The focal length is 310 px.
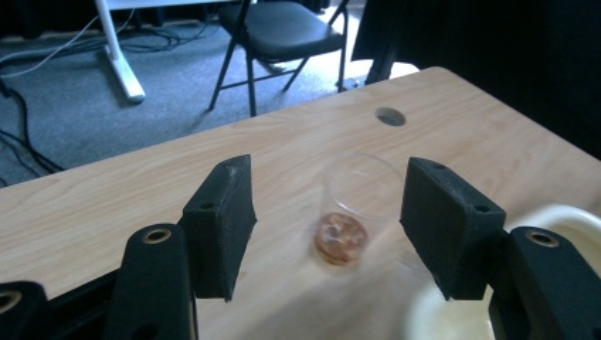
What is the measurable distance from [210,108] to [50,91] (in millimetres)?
689

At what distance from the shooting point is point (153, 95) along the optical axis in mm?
1403

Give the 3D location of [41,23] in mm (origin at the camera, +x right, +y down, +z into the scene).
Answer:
(-1278, -727, 1515)

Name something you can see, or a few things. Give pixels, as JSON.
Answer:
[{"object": "small clear glass", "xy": [352, 206]}]

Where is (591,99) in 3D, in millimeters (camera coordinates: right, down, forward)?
(1004, -239, 1045)

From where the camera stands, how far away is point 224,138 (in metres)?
0.398

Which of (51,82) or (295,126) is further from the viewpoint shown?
(51,82)

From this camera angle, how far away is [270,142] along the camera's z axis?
404mm

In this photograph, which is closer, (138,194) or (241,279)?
(241,279)

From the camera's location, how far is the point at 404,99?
0.525m

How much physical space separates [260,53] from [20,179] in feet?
2.932

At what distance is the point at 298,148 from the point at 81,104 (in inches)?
51.79

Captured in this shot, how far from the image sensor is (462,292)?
3.05 inches

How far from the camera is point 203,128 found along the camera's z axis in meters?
1.297

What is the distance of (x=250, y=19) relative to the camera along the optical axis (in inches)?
41.41

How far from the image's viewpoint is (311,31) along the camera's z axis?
1.054 metres

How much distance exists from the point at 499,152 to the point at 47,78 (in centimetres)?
175.7
